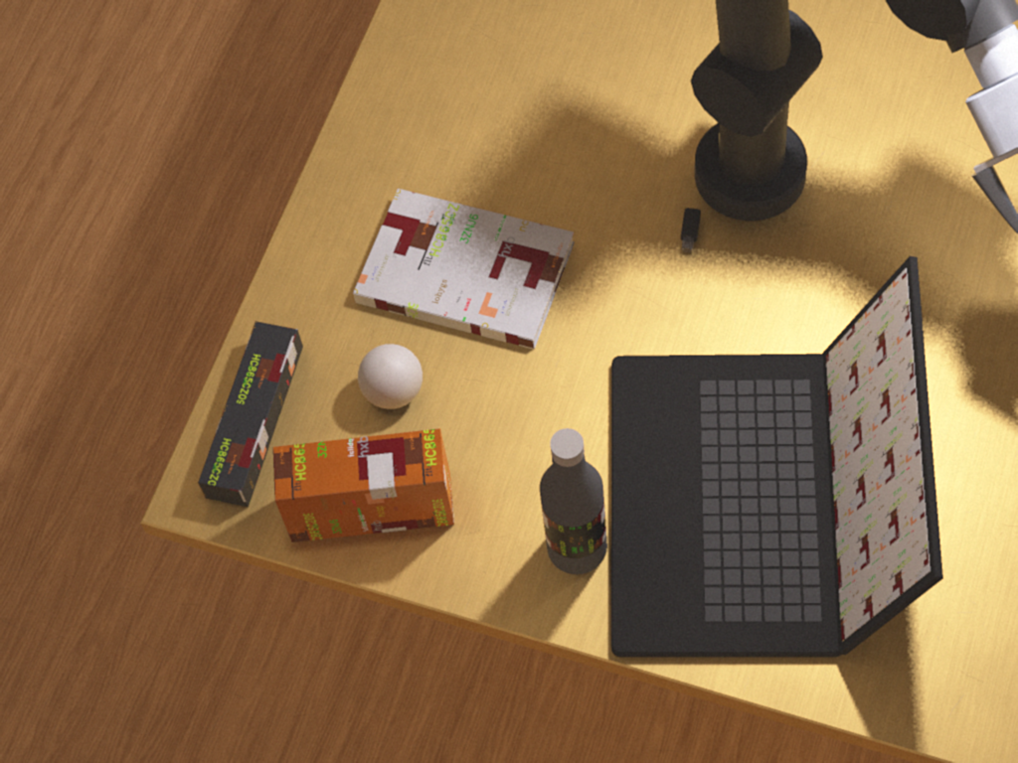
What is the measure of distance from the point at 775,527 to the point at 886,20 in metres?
0.648

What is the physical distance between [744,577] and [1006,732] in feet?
0.932

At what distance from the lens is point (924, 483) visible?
71.11 inches

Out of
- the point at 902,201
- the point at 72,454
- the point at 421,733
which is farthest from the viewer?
the point at 72,454

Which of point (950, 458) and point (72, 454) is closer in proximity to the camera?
point (950, 458)

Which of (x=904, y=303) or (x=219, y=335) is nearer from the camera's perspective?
(x=904, y=303)

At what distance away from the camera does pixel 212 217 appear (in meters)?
3.116

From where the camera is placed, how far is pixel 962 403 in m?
2.055

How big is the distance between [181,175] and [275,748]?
950mm

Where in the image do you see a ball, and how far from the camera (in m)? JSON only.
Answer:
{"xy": [390, 376], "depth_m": 2.044}

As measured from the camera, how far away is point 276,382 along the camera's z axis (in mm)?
2077

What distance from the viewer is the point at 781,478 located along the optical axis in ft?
6.613

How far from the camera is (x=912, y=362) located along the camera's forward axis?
1868mm

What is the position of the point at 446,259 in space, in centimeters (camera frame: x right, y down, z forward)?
(-6.6, -13.0, 215.5)

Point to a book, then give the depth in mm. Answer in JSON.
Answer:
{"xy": [464, 268], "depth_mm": 2148}

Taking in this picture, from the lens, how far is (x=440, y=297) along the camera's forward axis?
6.998 feet

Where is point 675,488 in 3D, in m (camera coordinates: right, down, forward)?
(0.166, 0.107, 2.019)

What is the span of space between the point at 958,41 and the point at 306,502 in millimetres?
748

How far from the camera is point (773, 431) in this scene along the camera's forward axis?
6.694 ft
